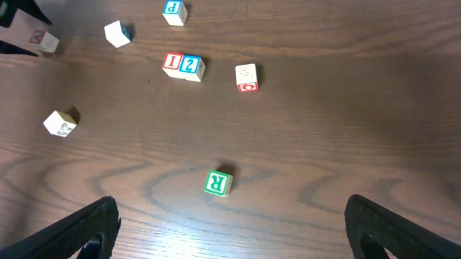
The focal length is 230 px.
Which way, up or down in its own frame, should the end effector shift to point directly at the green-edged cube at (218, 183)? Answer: Down.
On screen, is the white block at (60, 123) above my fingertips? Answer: Yes.
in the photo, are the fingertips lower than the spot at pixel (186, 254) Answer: No.
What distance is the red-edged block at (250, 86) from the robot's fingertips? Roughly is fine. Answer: 28 cm.
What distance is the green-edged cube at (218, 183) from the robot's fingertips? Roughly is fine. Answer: 22 cm.
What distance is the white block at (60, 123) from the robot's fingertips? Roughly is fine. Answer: 41 cm.
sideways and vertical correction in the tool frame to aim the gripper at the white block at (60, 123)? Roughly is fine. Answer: 28 cm left and 8 cm down.
